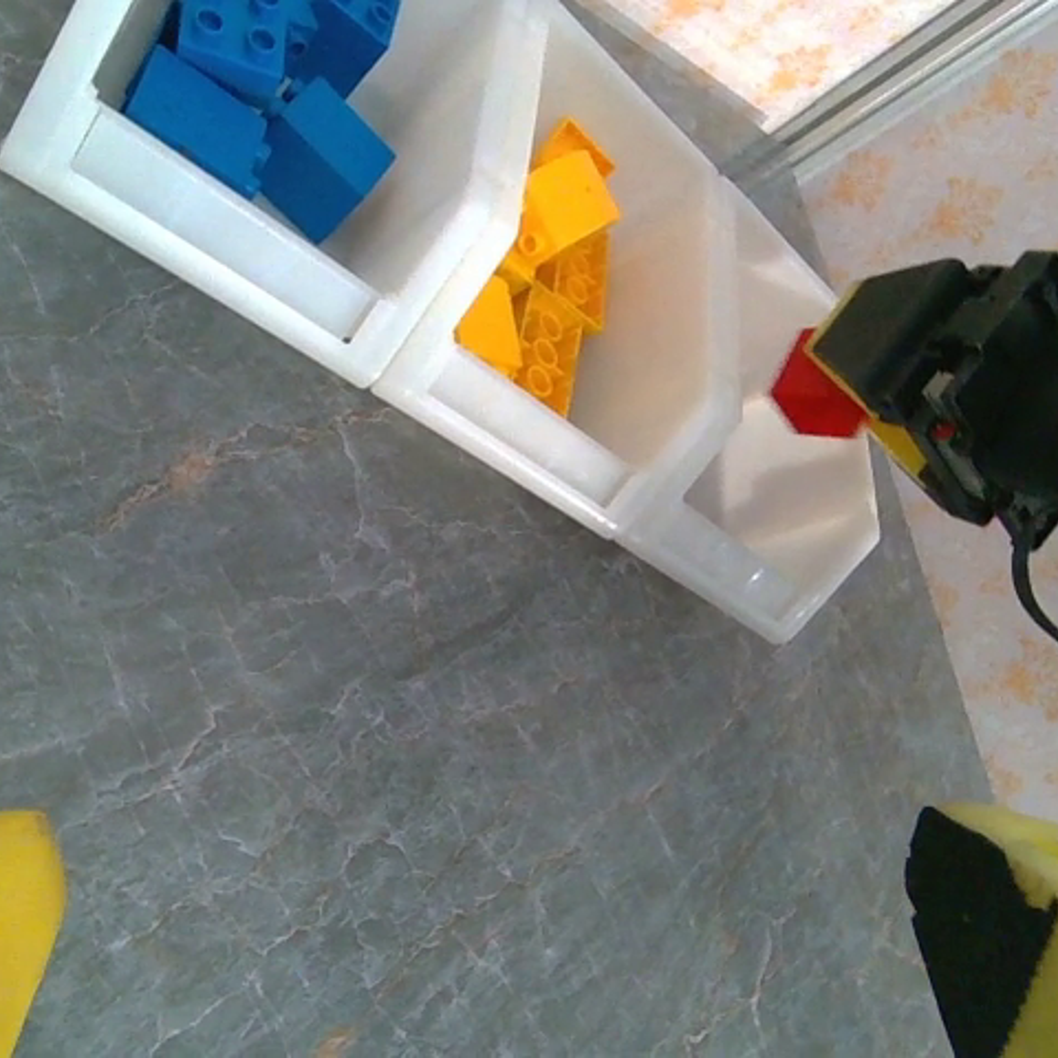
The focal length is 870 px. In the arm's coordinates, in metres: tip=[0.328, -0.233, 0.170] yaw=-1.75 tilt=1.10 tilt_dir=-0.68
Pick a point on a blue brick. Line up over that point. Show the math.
Blue brick: pixel (329, 159)
Going straight down, the gripper lands at: (20, 901)
Gap right in the picture ~ 0.039 m
Gap up in the picture ~ 0.233 m
Picture right, in the arm's axes = (cos(yaw), sin(yaw)) = (cos(-1.75), sin(-1.75)) = (-0.178, -0.984)
Picture up, in the arm's axes = (-sin(yaw), cos(yaw)) = (0.984, -0.178)
Move = gap right * picture right + gap up * picture up = 0.039 * (-0.178, -0.984) + 0.233 * (0.984, -0.178) = (0.222, -0.080) m
Target = tip + move = (0.328, -0.233) + (0.222, -0.080) = (0.550, -0.313) m
Distance to move = sqrt(0.222**2 + (-0.080)**2) = 0.236 m
Lined up to begin with (within 0.02 m)? 0.236 >= 0.02, so no
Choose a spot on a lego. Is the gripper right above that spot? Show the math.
Lego: pixel (230, 38)
Going straight down, the gripper lands at: (20, 901)
Gap right in the picture ~ -0.005 m (measured parallel to the ground, though from here the point appears right of the landing spot)
Gap up in the picture ~ 0.244 m
Picture right, in the arm's axes = (cos(yaw), sin(yaw)) = (cos(-1.75), sin(-1.75)) = (-0.178, -0.984)
Picture up, in the arm's axes = (-sin(yaw), cos(yaw)) = (0.984, -0.178)
Move = gap right * picture right + gap up * picture up = -0.005 * (-0.178, -0.984) + 0.244 * (0.984, -0.178) = (0.241, -0.039) m
Target = tip + move = (0.328, -0.233) + (0.241, -0.039) = (0.569, -0.272) m
Distance to move = sqrt(0.241**2 + (-0.039)**2) = 0.244 m
Lined up (within 0.02 m)? 0.244 >= 0.02, so no
